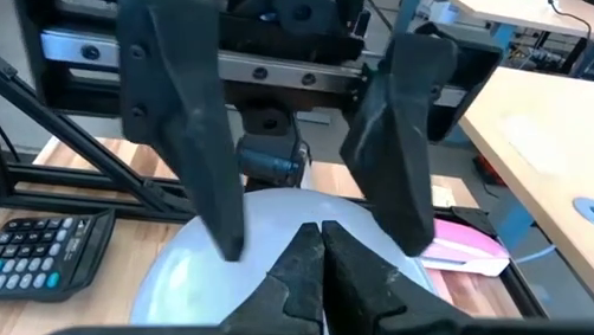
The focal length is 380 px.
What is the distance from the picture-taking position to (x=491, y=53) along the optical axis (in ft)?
0.609

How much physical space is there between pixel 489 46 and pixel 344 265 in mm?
154

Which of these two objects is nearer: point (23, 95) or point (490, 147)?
point (23, 95)

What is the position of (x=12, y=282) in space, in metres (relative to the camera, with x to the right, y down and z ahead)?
(-0.291, 0.117, 0.369)

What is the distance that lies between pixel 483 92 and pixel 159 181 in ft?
2.407

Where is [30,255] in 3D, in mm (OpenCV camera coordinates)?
(-291, 96, 396)

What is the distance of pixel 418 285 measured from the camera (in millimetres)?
69

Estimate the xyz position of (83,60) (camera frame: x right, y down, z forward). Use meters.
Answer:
(-0.077, -0.038, 0.133)

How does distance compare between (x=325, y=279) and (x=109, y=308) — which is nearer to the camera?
(x=325, y=279)

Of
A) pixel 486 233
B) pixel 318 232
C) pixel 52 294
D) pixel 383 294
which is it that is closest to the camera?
pixel 383 294

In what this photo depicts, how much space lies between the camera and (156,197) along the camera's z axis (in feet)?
1.567

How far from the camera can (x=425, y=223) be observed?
13.9 cm

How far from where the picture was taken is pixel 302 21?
16.2 centimetres

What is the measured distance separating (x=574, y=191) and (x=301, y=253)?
2.349ft

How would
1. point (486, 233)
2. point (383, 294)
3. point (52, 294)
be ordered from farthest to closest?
point (486, 233) → point (52, 294) → point (383, 294)

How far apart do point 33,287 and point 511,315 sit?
1.857ft

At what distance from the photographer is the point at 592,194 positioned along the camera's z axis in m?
0.639

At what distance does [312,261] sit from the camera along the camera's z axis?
0.079 m

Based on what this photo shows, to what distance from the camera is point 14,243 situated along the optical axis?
0.405m

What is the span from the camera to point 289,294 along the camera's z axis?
6.5 cm

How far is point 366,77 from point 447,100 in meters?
0.047

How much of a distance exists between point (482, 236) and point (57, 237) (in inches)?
21.17

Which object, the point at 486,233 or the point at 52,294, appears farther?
the point at 486,233
